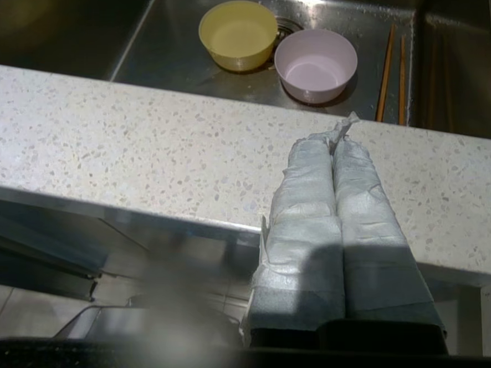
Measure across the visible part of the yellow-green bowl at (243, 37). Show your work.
Physical span ≈ 12.2 cm
Edge pixels: (220, 3), (262, 64)
Span in pixels = √((262 - 220)² + (64 - 3)²) = 74 px
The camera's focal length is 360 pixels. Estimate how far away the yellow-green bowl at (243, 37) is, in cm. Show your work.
Depth = focal length · physical span / span in pixels = 360 · 12.2 / 74 = 59.4 cm
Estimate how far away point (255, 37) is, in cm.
56.7
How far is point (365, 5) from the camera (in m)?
0.612
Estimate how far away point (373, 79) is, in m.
0.544
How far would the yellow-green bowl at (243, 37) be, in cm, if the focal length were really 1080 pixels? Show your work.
Depth = focal length · physical span / span in pixels = 1080 · 12.2 / 74 = 178.1 cm
